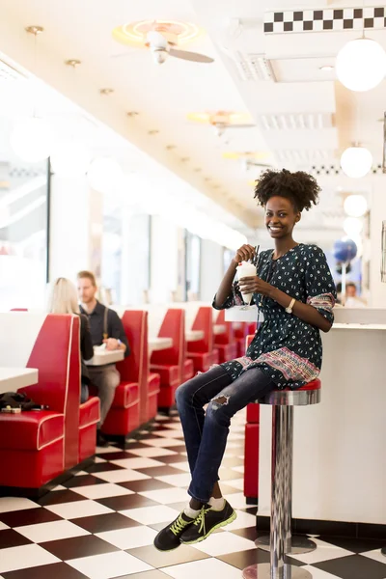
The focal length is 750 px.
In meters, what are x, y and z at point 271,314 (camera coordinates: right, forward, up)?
(0.32, 3.03, -0.10)

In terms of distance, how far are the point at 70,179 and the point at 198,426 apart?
631 centimetres

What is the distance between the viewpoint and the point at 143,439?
20.8ft

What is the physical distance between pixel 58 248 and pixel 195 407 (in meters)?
6.13

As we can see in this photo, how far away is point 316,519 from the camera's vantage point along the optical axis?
3752 millimetres

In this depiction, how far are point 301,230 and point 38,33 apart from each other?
18497 mm

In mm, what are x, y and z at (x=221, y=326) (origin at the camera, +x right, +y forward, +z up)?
(421, 11109, -550)

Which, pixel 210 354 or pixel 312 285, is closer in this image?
pixel 312 285

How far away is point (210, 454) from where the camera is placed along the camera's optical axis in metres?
2.75

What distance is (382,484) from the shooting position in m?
3.71

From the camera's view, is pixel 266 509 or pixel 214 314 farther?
pixel 214 314

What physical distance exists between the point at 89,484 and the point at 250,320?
196 centimetres

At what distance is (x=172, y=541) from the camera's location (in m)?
2.81

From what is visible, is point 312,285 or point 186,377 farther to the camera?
point 186,377

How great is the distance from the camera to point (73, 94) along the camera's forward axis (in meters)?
6.50

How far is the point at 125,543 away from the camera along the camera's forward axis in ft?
11.6

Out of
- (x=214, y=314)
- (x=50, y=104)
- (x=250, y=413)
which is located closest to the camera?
(x=250, y=413)

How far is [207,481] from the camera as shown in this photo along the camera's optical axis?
277 centimetres

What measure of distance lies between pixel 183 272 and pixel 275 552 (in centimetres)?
1301

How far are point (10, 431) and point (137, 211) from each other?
9623 mm

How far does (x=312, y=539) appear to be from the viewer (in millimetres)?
3678

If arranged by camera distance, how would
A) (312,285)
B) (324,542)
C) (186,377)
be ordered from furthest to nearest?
(186,377), (324,542), (312,285)

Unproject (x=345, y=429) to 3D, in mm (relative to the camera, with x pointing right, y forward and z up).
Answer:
(764, 3746, -701)
